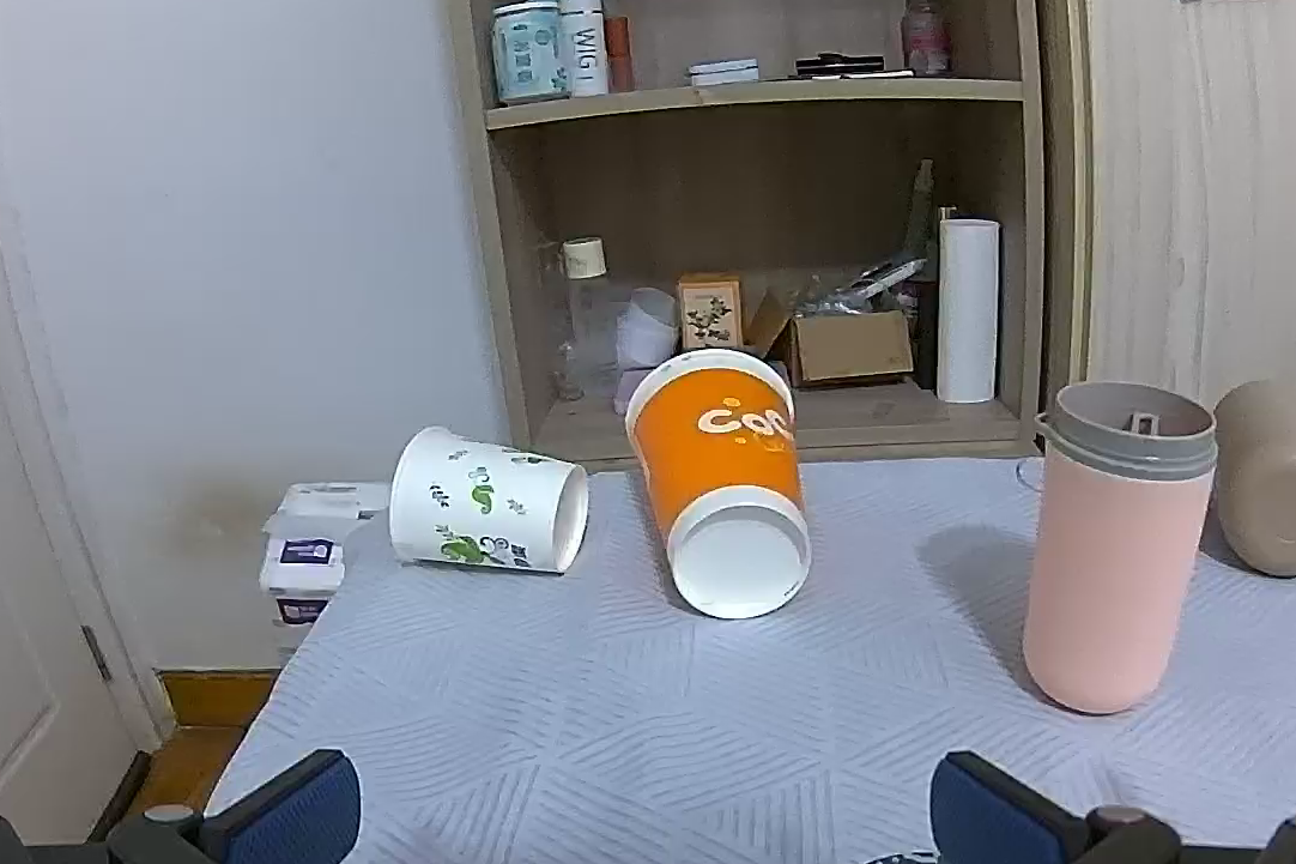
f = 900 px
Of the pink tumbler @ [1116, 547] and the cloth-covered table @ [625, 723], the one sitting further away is the cloth-covered table.
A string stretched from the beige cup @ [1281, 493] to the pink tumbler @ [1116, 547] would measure seven inches.
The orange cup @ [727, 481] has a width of three inches.
